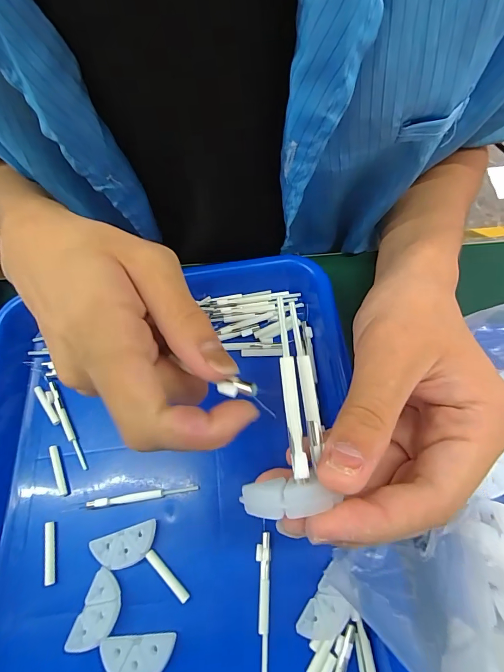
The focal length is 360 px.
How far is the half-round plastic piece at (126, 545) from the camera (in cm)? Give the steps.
Edge pixels: (89, 550), (156, 525)
True size ≈ 4.3 cm
Size in pixels = sqrt((156 - 89)^2 + (550 - 525)^2) = 72 px
Distance = focal length * true size / size in pixels = 360 * 4.3 / 72 = 21.5 cm
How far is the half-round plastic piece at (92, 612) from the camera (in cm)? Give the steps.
Edge pixels: (110, 571), (74, 653)
True size ≈ 5.0 cm
Size in pixels = sqrt((110 - 74)^2 + (653 - 571)^2) = 90 px
Distance = focal length * true size / size in pixels = 360 * 5.0 / 90 = 20.0 cm
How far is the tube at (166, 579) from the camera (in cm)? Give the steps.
Edge pixels: (147, 552), (187, 601)
True size ≈ 3.6 cm
Size in pixels = sqrt((187 - 147)^2 + (601 - 552)^2) = 63 px
Distance = focal length * true size / size in pixels = 360 * 3.6 / 63 = 20.6 cm
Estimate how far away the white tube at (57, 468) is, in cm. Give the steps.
Edge pixels: (52, 445), (64, 496)
True size ≈ 3.4 cm
Size in pixels = sqrt((64 - 52)^2 + (496 - 445)^2) = 52 px
Distance = focal length * true size / size in pixels = 360 * 3.4 / 52 = 23.5 cm
